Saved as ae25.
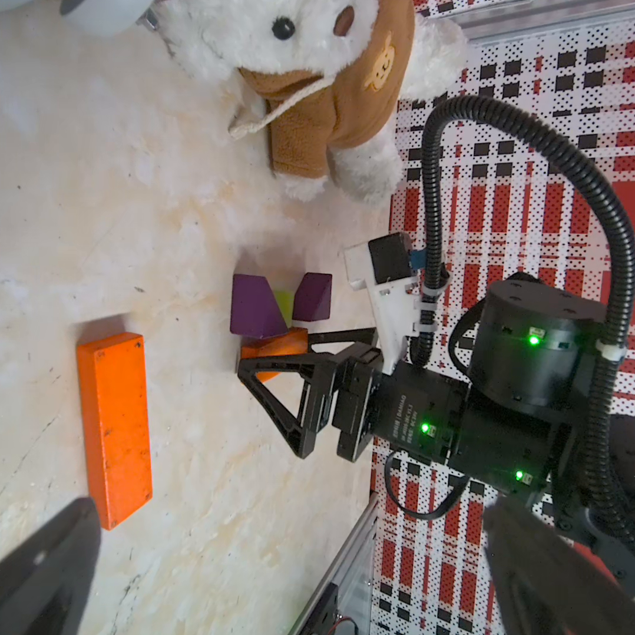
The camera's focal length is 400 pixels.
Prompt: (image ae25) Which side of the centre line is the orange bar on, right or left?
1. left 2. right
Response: 1. left

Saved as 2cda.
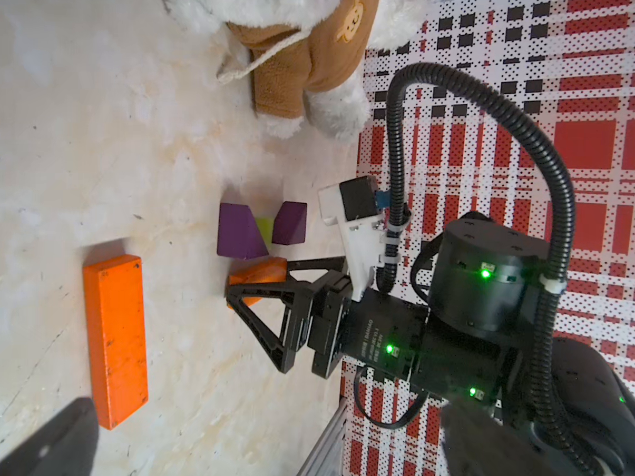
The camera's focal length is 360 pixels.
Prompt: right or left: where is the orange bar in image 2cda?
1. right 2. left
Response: 2. left

